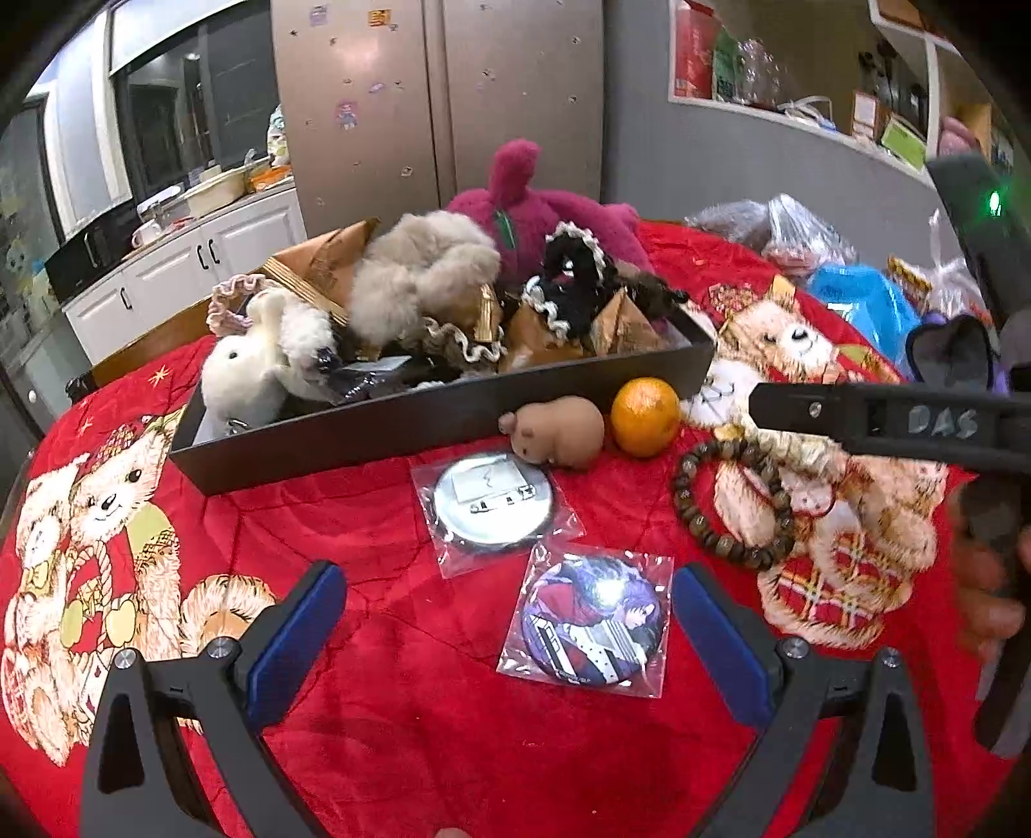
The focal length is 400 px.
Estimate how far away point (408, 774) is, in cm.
10.1
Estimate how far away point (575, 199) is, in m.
0.24
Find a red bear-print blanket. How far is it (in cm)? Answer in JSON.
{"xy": [385, 708], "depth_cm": 11.9}
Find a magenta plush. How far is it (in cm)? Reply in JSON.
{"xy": [517, 194], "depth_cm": 22.5}
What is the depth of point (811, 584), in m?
0.14
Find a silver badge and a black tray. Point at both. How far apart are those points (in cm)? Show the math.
Silver badge: at (493, 510), depth ~ 17.3 cm
Black tray: at (385, 444), depth ~ 19.2 cm
Offset in the image plane ~ 6.3 cm
Depth offset = 19.2 - 17.3 = 1.9 cm
Total distance = sqrt(offset in the image plane**2 + depth offset**2) = sqrt(6.3**2 + 1.9**2) = 6.6 cm
